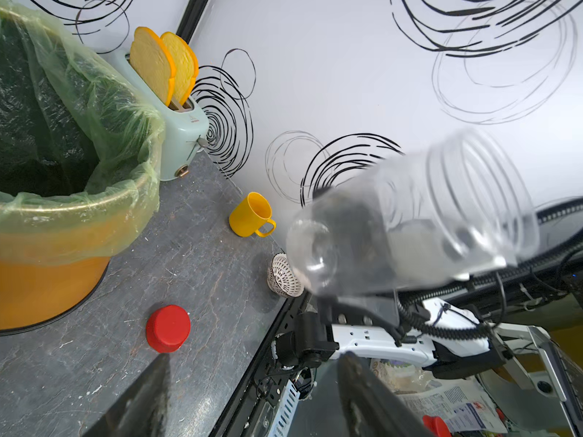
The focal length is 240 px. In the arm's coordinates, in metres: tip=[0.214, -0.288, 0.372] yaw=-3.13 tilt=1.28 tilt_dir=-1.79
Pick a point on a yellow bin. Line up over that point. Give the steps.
Yellow bin: pixel (2, 288)
Spot straight below the gripper: (82, 425)
Error right in the image ≈ -0.127 m
Error up in the image ≈ 0.085 m
Image right, in the arm's axes = (cos(yaw), sin(yaw)) = (cos(-3.13), sin(-3.13)) = (-1.000, -0.012)
Image up, in the arm's axes = (-sin(yaw), cos(yaw)) = (0.012, -1.000)
Move = error right * image right + error up * image up = -0.127 * (-1.000, -0.012) + 0.085 * (0.012, -1.000) = (0.128, -0.083) m
Goal = tip + move = (0.214, -0.288) + (0.128, -0.083) = (0.342, -0.371) m
Distance to move = sqrt(0.128^2 + (-0.083)^2) = 0.153 m
Lined up before moving (within 0.02 m)? 0.153 >= 0.02, so no
